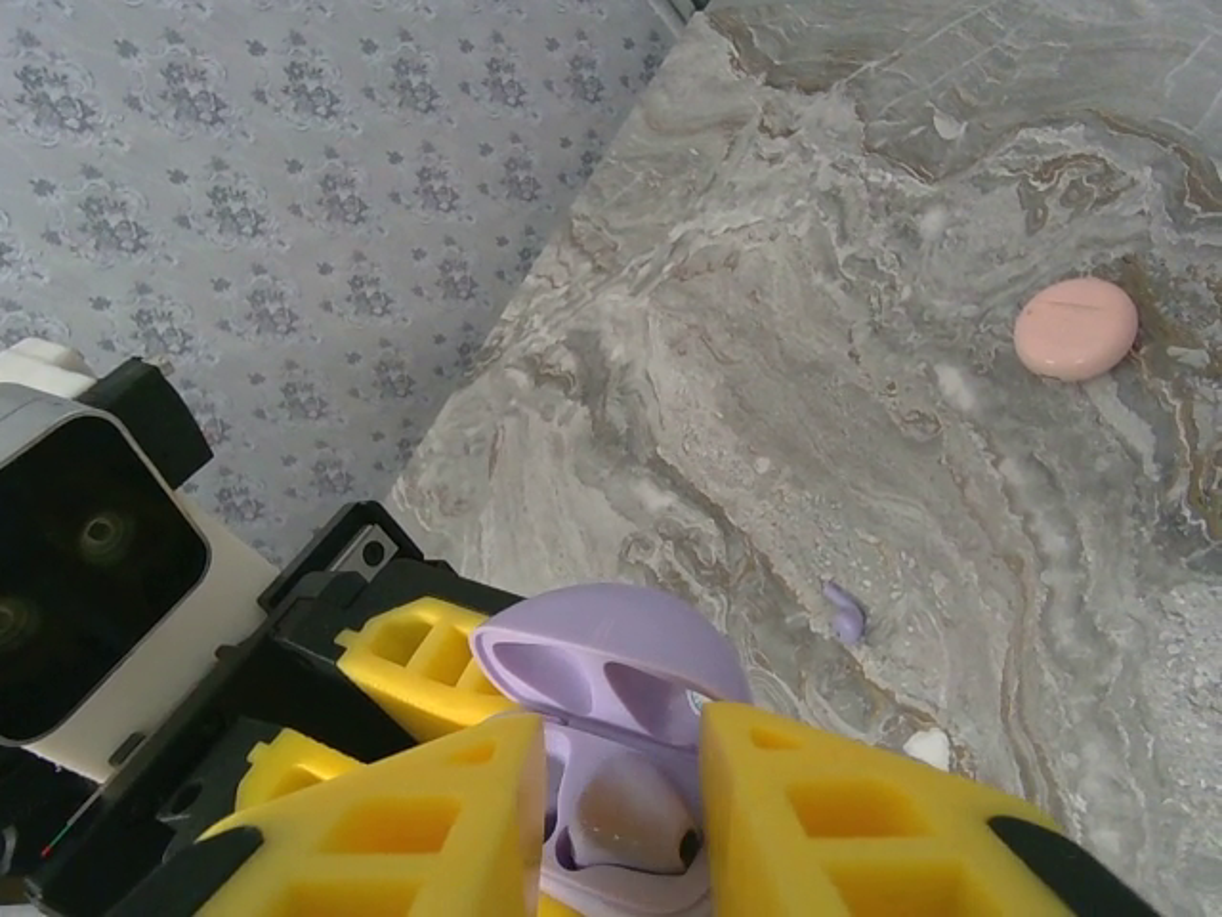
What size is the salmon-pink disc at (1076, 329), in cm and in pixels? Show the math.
Physical span ≈ 4.9 cm
Edges: (1076, 277), (1076, 381)
Apparent span = 381 - 277 = 104 px
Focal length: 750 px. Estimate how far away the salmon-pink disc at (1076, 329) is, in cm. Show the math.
Depth = focal length × physical span / apparent span = 750 × 4.9 / 104 = 35.3 cm
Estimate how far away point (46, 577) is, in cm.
11.3
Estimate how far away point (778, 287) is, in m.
0.491
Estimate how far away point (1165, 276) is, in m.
0.337
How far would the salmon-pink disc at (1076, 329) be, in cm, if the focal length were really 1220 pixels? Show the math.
Depth = focal length × physical span / apparent span = 1220 × 4.9 / 104 = 57.5 cm
